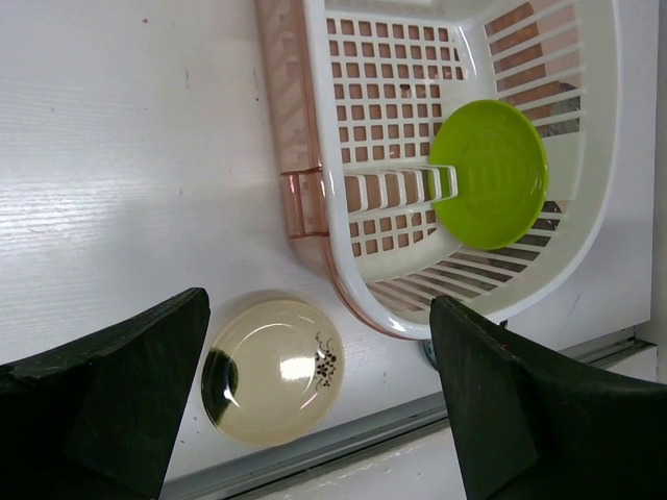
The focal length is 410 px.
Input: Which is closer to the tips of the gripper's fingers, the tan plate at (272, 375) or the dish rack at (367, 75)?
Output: The tan plate.
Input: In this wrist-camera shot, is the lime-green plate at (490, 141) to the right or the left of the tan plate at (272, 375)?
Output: Right.
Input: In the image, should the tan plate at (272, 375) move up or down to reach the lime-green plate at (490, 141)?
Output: Up.
